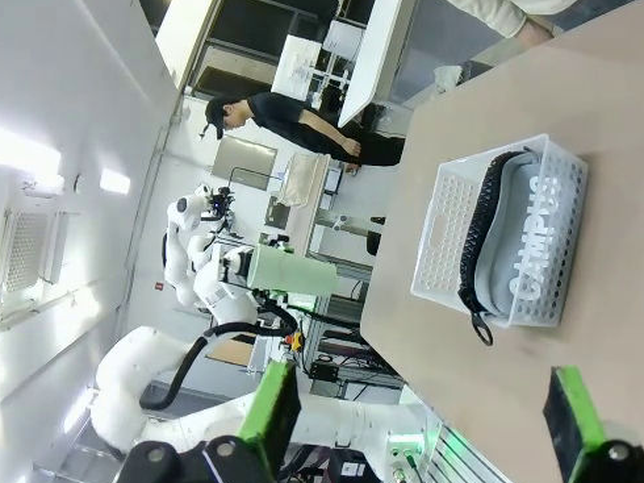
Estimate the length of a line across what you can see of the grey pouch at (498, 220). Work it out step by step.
True span ≈ 21.3 cm
Endpoints: (476, 333), (512, 151)
Span in the image = sqrt((512 - 476)^2 + (333 - 151)^2) = 186 px
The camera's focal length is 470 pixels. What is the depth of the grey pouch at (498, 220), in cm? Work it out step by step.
Distance = focal length * true span / span in the image = 470 * 21.3 / 186 = 53.8 cm
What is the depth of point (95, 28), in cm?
246.8
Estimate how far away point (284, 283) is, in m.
0.903
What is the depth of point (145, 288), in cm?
477.9
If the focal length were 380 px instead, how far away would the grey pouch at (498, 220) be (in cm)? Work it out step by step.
Distance = focal length * true span / span in the image = 380 * 21.3 / 186 = 43.5 cm
